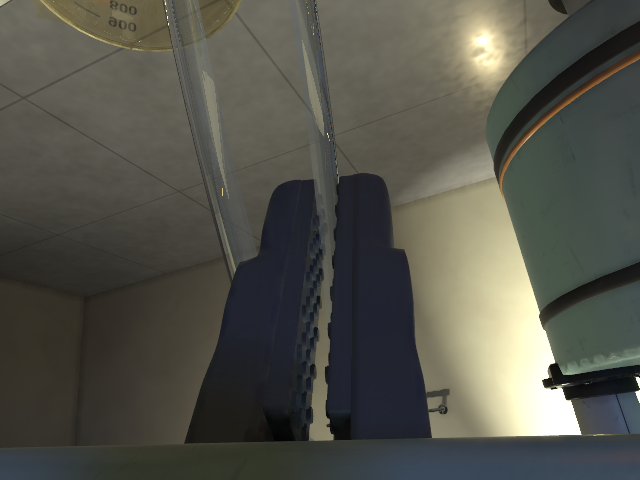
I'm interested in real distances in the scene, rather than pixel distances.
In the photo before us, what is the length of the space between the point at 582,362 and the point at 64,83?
1.699 metres

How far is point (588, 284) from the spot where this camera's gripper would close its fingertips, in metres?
0.293

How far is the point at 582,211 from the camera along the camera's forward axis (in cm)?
35.3

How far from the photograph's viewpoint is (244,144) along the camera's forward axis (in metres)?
1.999

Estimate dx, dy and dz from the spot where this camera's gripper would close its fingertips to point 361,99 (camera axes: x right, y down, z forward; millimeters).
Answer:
(156, -518, 1691)

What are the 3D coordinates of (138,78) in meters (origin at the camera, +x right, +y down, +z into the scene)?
(-0.606, -0.539, 1.578)

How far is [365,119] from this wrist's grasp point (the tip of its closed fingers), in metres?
1.881

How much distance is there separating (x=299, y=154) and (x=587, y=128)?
181.8 centimetres

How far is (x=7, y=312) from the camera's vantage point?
2.956 meters

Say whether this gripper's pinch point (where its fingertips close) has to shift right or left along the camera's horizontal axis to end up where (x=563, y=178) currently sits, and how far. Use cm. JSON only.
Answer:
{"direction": "right", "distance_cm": 18.6}

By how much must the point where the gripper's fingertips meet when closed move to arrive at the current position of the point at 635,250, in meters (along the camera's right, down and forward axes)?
(0.206, 0.030, 0.183)

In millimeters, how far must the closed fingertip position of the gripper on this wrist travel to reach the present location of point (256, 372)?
79

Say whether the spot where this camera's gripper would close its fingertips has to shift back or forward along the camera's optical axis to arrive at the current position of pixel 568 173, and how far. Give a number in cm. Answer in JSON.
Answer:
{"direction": "forward", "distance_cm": 23.3}

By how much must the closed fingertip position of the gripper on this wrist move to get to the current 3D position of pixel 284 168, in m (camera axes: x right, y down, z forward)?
(-0.171, -0.311, 2.082)

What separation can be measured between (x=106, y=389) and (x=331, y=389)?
11.700 feet

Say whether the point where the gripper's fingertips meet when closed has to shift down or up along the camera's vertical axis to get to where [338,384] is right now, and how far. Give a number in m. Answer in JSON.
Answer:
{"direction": "down", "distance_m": 0.043}

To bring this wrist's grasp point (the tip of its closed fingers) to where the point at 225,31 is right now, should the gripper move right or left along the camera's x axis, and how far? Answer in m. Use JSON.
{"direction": "left", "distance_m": 0.293}

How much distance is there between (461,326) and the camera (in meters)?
2.394

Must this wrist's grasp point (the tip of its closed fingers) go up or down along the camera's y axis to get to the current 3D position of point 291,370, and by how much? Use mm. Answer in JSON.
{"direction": "down", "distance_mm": 42}

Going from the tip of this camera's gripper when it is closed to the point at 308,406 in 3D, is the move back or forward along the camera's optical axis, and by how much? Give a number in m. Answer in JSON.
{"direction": "back", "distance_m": 0.058}
